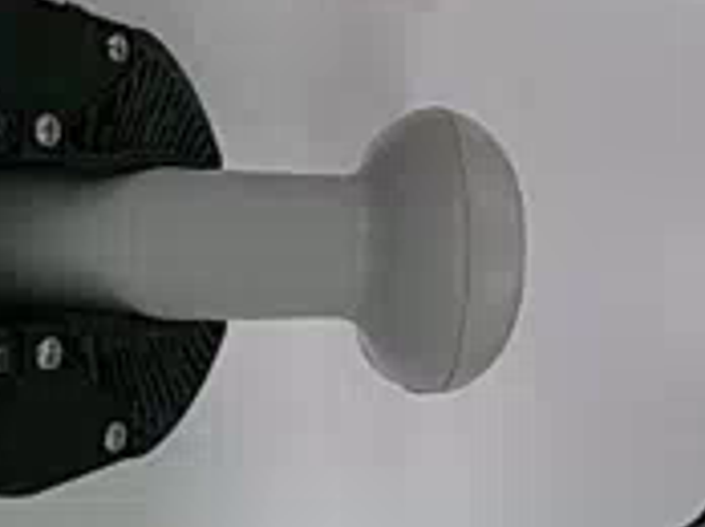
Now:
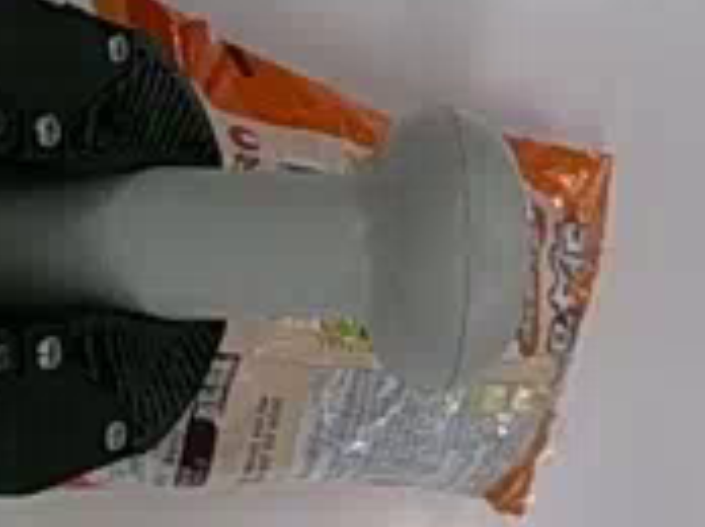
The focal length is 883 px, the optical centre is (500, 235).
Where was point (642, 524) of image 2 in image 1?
[597, 34]
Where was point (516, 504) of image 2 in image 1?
out of view
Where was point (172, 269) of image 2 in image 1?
moved
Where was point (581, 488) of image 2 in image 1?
out of view
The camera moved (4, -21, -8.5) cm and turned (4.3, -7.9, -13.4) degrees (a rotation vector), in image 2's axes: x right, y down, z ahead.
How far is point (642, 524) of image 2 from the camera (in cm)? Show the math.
Match in image 1: (597, 34)
Lens distortion: small
Without the rotation = (597, 34) rotated by (-4.3, 7.9, 13.4) degrees = (757, 140)
Shift in y = 140 - 524 = -384 px
Pixels from centre = 140 - 235 = -95 px
Depth = (focal length * move down - pixels from centre * move ahead) / shift = (883 * (-21) - (-95) * (-8.5)) / (-384) = (-18543 - 807.5) / (-384) = -19350.5 / (-384) = 50.4 cm
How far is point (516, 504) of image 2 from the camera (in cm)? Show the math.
Match in image 1: out of view, so can't triangulate
Depth: about 40.0 cm
